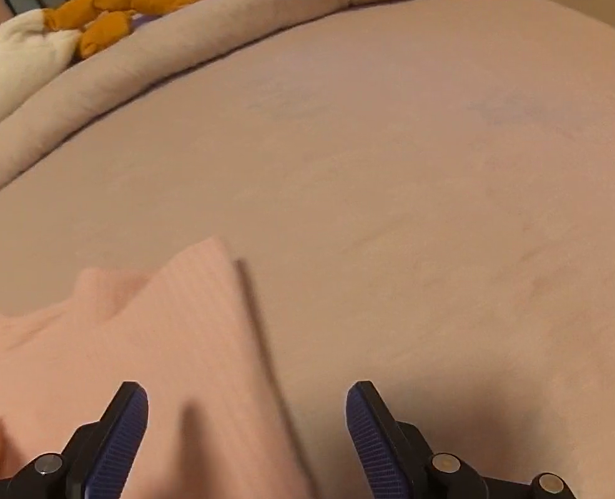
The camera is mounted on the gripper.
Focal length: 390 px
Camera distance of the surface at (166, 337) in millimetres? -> 168
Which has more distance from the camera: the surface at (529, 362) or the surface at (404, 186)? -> surface at (404, 186)
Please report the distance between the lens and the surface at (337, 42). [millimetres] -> 390
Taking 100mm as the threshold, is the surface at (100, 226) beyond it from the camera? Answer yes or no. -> Yes
